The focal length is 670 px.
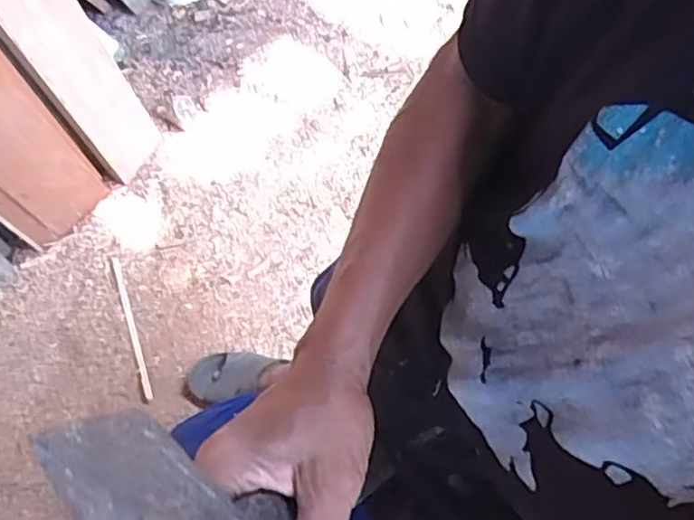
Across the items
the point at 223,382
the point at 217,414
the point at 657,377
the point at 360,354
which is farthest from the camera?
the point at 223,382

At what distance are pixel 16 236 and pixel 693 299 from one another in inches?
51.98

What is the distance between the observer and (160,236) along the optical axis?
4.687 feet

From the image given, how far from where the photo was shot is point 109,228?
1.418m

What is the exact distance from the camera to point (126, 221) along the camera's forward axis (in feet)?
4.692

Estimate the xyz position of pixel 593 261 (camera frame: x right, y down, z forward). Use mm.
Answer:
(117, 1, 314)

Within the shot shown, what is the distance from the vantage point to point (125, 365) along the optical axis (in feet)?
4.326

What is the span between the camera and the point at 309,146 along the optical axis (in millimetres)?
1537

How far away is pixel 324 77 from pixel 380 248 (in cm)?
128.6

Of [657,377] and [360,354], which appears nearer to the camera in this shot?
[657,377]

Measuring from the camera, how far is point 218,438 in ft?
1.123

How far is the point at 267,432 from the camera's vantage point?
1.106ft

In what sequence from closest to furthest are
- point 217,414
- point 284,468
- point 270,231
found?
point 284,468, point 217,414, point 270,231

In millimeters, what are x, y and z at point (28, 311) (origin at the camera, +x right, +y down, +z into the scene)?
(-613, 99, 1329)

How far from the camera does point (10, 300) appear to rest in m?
1.325

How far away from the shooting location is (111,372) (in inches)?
51.50

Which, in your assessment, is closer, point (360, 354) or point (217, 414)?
point (360, 354)

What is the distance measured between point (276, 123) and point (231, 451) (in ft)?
4.173

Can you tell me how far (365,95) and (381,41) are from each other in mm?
160

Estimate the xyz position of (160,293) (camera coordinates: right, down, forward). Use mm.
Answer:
(-376, 68, 1384)

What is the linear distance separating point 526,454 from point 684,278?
15.5cm

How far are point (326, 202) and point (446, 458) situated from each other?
1.058 metres

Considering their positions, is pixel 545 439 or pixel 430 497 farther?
pixel 430 497
